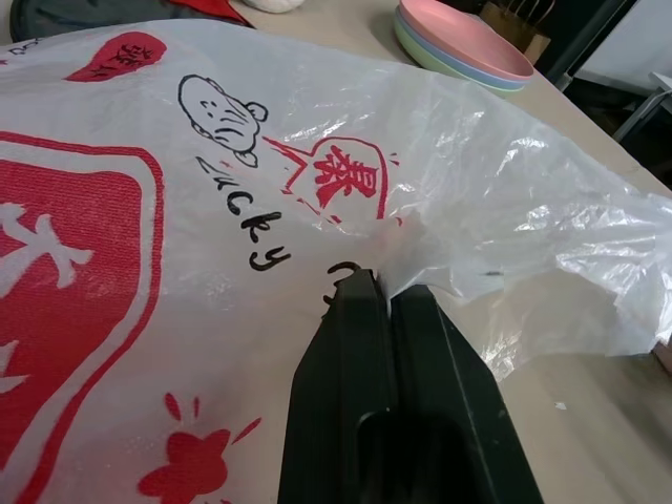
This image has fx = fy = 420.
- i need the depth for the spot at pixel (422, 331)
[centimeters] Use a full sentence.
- The z-distance from the camera to the spot at pixel (422, 331) is 7 centimeters.
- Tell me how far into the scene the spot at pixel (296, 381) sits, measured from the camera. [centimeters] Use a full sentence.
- The z-distance from the camera to the spot at pixel (296, 381) is 7 centimeters.
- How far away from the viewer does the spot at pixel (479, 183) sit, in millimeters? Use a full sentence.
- The depth of the spot at pixel (479, 183) is 135 millimeters.
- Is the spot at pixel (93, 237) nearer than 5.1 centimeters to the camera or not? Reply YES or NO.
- NO
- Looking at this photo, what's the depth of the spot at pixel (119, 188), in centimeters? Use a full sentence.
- From the viewpoint of this photo, the spot at pixel (119, 188) is 10 centimeters away.
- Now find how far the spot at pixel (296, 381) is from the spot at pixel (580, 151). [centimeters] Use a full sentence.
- The direct distance between the spot at pixel (580, 151) and the spot at pixel (296, 381) works out to 13 centimeters.
